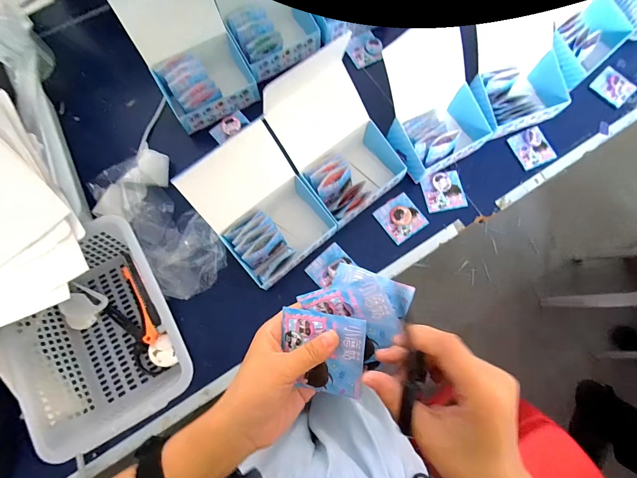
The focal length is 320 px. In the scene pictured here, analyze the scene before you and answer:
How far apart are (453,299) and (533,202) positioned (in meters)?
0.518

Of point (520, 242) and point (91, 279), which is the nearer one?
point (91, 279)

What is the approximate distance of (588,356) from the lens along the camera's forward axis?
1.219 meters

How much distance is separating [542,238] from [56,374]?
60.53 inches

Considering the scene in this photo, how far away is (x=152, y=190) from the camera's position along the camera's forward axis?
535 millimetres

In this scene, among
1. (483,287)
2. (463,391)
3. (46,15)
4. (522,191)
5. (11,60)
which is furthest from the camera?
(483,287)

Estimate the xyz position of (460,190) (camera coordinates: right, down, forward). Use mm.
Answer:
(247, -84, 554)

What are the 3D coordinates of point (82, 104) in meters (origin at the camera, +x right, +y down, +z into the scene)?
(-0.439, -0.250, 0.593)

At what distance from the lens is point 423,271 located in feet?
4.268

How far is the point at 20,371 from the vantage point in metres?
0.402

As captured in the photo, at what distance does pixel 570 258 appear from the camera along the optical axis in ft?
4.279

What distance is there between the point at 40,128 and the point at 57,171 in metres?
0.075

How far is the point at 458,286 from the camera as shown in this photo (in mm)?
1297

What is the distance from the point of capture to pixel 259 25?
22.09 inches

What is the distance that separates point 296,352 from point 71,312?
43.5cm

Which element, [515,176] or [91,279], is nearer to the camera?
[91,279]

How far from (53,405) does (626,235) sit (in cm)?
198.1

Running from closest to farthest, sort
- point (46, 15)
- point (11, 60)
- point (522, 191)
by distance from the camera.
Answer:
point (11, 60) → point (522, 191) → point (46, 15)

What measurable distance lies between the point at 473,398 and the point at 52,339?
1.774ft

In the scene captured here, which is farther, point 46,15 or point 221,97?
point 46,15

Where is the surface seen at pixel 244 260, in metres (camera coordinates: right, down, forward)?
(-0.107, 0.031, 0.458)

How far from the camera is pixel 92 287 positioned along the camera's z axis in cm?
49.9

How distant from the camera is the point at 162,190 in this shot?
1.781ft
